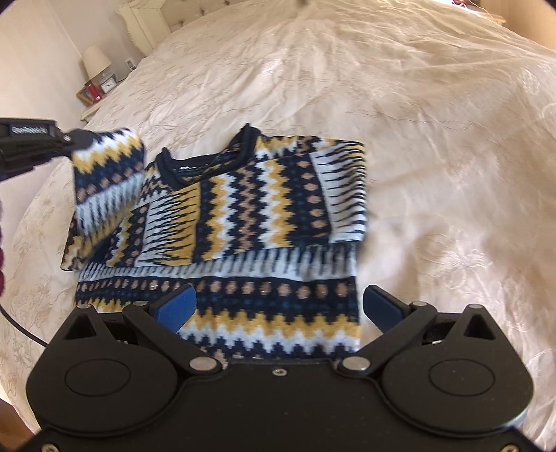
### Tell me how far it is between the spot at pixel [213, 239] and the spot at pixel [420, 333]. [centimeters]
24 centimeters

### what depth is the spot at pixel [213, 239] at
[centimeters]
28 centimeters

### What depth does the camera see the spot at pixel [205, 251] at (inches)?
11 inches

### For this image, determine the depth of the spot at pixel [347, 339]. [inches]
7 inches

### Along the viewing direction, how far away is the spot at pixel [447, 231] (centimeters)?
21 centimeters

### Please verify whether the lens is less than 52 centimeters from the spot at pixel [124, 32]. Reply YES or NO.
NO

